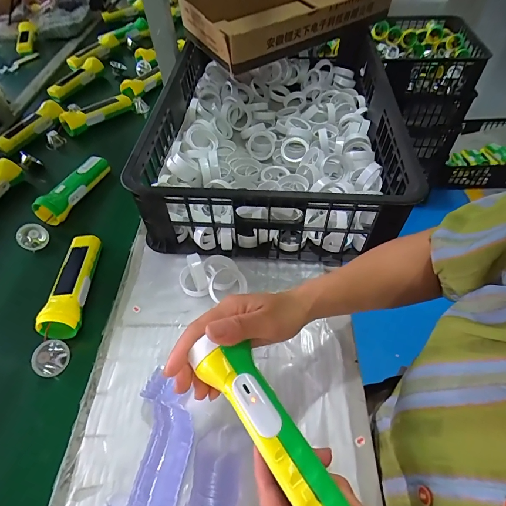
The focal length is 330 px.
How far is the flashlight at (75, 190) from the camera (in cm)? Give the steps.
Endpoints: (38, 218), (109, 163)
Real span ≈ 16.5 cm
Span in the image = √((109 − 38)² + (218 − 163)²) = 90 px
Depth = focal length × real span / span in the image = 330 × 16.5 / 90 = 60.5 cm
